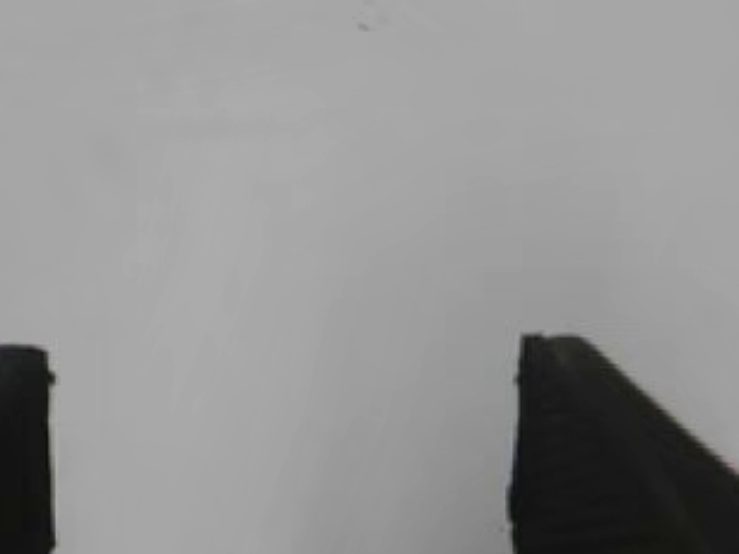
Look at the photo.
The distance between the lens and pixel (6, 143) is 436 mm.
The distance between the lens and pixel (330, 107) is 448 mm.
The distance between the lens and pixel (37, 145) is 436 mm.
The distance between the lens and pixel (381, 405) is 383 mm.
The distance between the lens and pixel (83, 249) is 412 mm.
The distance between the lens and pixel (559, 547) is 109 mm.
